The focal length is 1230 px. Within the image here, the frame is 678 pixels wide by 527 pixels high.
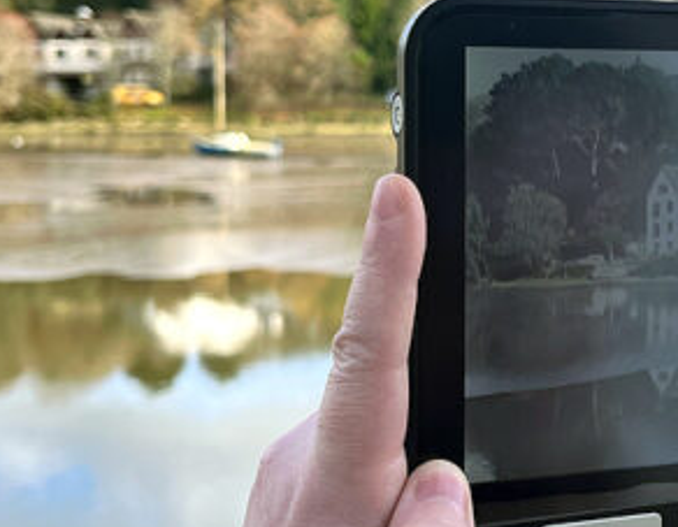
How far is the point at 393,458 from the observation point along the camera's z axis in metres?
0.32

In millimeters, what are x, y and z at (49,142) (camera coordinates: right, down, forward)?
(-1163, -492, 5116)

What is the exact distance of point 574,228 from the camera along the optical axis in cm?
35

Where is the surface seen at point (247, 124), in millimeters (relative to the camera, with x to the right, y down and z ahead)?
(-375, -574, 5113)

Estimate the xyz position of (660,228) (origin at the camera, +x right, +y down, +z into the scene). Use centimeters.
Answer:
(10, -1, 36)

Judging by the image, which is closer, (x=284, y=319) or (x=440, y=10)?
(x=440, y=10)

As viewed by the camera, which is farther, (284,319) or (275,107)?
(284,319)

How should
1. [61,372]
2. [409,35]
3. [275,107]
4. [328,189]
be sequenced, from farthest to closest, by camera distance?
1. [328,189]
2. [61,372]
3. [275,107]
4. [409,35]

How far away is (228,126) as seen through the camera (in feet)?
16.6

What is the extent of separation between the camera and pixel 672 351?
0.37 meters

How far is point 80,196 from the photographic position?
26.2ft

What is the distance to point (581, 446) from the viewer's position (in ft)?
1.18

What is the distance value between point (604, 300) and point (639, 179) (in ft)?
0.12

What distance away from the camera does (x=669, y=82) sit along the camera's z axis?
0.36m

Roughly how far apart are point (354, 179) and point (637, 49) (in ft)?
23.2

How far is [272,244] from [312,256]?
0.33 metres

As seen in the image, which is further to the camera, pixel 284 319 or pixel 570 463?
pixel 284 319

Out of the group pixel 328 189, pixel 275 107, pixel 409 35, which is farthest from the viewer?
pixel 328 189

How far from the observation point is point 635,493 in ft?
1.21

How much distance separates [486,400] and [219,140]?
16.4 ft

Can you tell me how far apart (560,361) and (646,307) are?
0.03 m

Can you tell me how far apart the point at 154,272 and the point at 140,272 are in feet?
0.34

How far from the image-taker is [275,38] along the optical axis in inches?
193
